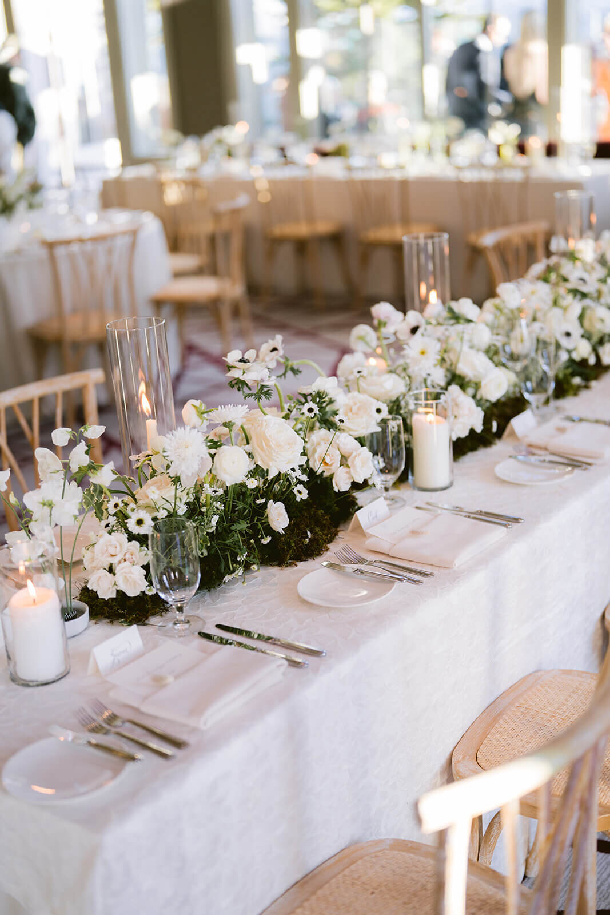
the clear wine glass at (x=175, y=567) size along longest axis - 0.16 meters
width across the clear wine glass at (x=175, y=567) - 0.07 meters
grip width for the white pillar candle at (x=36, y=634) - 0.07 meters
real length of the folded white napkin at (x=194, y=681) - 0.23 meters
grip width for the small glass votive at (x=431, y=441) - 0.07 meters
